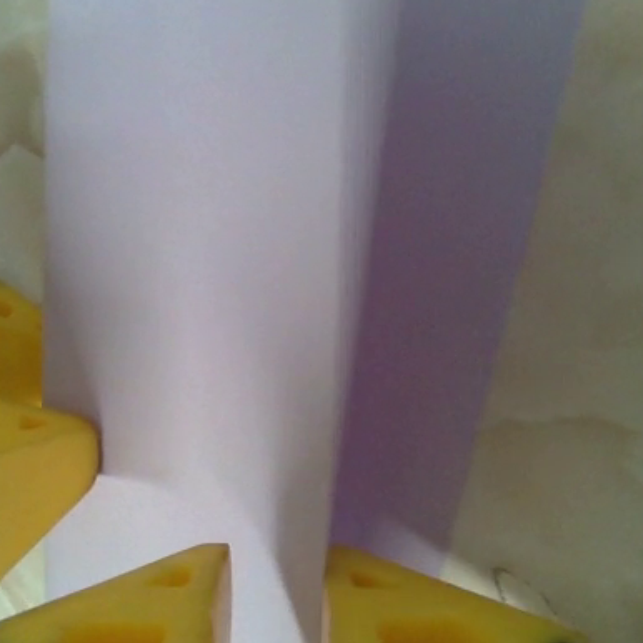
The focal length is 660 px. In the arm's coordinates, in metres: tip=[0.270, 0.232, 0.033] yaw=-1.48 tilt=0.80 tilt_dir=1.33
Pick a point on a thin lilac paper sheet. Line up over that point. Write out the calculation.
Thin lilac paper sheet: at (220, 224)
Spot straight below the gripper: (356, 527)
Gap right in the picture ≈ -0.020 m
Gap up in the picture ≈ 0.048 m
Picture right, in the arm's axes = (cos(yaw), sin(yaw)) = (cos(-1.48), sin(-1.48)) = (0.091, -0.996)
Picture up, in the arm's axes = (-sin(yaw), cos(yaw)) = (0.996, 0.091)
Move = gap right · picture right + gap up · picture up = -0.020 · (0.091, -0.996) + 0.048 · (0.996, 0.091) = (0.046, 0.024) m
Goal = tip + move = (0.270, 0.232) + (0.046, 0.024) = (0.316, 0.256) m
Length of the move = √(0.046² + 0.024²) = 0.052 m
Lined up before the move (within 0.02 m)? 0.052 ≥ 0.02, so no
